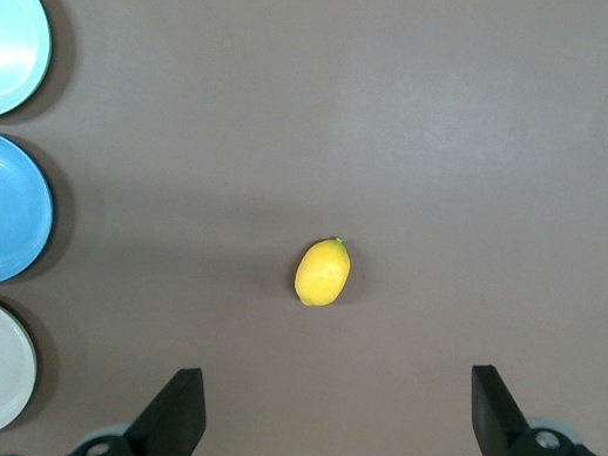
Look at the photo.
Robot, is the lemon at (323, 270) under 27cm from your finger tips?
No

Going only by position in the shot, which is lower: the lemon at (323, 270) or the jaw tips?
The jaw tips

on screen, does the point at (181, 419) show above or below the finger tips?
Below

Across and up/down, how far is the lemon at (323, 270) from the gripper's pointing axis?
3.9cm left, 5.7cm down

